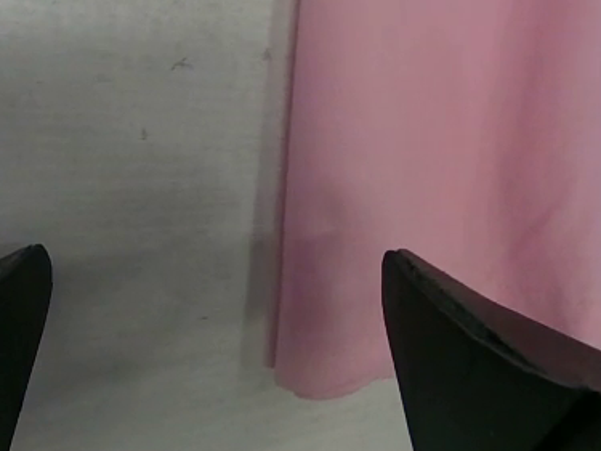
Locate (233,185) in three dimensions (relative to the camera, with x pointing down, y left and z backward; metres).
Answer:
(-0.011, 0.018, -0.170)

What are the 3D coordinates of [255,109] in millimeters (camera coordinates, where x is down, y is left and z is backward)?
(-31, 12, -167)

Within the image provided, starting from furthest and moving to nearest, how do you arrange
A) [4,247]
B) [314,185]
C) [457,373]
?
[314,185] > [4,247] > [457,373]

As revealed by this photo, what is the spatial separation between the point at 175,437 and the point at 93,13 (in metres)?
0.117

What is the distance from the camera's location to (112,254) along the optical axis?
0.516 ft

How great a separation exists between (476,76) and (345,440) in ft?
0.415

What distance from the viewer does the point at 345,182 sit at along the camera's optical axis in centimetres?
18.7

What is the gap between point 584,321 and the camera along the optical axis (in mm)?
221

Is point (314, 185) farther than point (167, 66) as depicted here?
Yes

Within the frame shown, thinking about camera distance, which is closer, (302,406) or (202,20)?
(202,20)

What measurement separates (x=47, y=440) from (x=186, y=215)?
6.8 centimetres

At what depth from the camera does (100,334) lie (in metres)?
0.161

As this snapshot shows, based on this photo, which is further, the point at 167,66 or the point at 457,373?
the point at 167,66

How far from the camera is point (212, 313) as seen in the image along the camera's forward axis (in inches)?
6.96

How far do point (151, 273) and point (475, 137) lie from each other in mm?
114

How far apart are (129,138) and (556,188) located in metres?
0.143

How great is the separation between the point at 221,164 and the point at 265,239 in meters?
0.027

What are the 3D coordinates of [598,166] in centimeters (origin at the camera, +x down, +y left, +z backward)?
(-2.0, -9.7, -21.6)

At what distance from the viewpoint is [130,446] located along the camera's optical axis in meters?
0.174

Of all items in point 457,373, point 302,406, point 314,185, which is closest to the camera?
point 457,373

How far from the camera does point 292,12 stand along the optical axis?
6.54 inches

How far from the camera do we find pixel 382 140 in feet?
0.625

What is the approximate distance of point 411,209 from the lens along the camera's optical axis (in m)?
0.204
